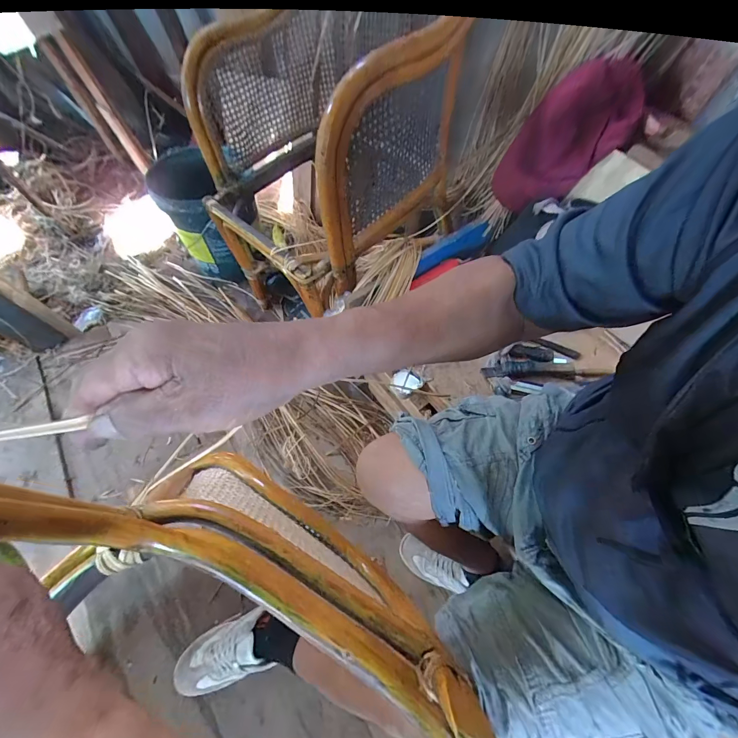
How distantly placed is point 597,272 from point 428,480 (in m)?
0.328

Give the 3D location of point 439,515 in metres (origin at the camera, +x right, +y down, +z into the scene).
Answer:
(0.101, 0.211, 0.487)

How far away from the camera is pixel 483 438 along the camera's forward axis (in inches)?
18.56

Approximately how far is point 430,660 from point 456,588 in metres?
0.334

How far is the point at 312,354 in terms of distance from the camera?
0.186 meters

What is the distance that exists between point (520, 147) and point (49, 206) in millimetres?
2028

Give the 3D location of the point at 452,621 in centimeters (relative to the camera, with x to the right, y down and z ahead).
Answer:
(10.8, 32.6, 43.7)

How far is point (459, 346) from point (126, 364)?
0.703 feet

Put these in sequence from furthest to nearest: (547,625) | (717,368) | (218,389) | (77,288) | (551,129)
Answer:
1. (77,288)
2. (551,129)
3. (547,625)
4. (717,368)
5. (218,389)

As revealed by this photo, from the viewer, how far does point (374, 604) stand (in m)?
0.383

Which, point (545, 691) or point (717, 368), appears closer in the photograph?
point (717, 368)

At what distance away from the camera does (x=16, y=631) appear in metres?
0.157

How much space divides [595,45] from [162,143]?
2054 mm

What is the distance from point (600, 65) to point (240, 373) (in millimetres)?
875

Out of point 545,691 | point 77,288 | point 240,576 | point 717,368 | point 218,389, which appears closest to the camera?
point 218,389

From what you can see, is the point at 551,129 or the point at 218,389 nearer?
the point at 218,389

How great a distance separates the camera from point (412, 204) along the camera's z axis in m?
0.730

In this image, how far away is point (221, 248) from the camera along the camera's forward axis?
1.079m

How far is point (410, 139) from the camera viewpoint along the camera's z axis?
0.659 meters

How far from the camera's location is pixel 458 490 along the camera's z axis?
1.499 feet

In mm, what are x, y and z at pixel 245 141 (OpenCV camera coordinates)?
(-313, -573, 856)

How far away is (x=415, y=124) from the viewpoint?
0.637 meters

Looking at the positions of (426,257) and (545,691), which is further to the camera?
(426,257)
